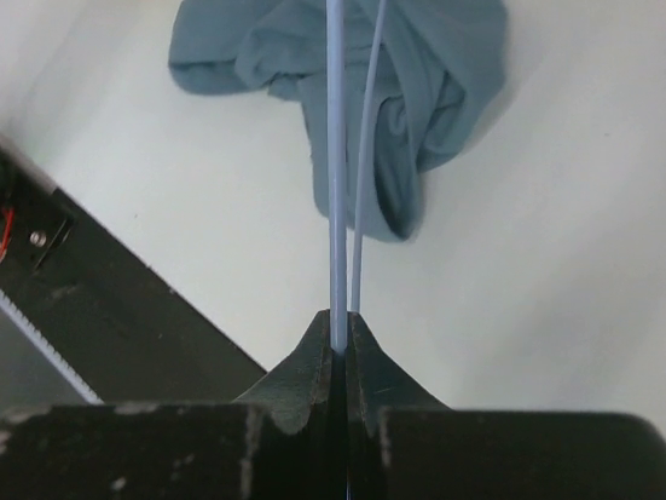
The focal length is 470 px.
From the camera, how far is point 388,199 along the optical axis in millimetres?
347

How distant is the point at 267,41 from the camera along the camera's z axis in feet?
1.21

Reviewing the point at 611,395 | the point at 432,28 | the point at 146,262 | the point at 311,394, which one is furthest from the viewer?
the point at 146,262

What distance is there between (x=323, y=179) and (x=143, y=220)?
0.18 meters

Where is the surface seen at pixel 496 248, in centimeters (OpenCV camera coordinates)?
(11.9, -0.1, 34.2)

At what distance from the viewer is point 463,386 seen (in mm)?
335

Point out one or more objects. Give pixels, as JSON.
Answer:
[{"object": "hanger", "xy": [336, 211]}]

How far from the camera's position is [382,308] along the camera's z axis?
0.36 m

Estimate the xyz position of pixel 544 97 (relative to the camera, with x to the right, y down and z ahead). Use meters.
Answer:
(0.157, -0.113, 0.348)

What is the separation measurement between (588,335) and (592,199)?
3.76 inches

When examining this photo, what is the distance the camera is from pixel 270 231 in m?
0.40

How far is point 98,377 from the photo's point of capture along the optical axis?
1.401 feet

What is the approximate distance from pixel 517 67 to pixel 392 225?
15.5cm

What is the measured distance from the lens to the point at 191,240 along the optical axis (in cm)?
42.2

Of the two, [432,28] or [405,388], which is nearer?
[405,388]

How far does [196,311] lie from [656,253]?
0.35 metres

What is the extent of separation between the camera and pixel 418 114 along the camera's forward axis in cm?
32.8

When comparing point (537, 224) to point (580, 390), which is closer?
point (580, 390)
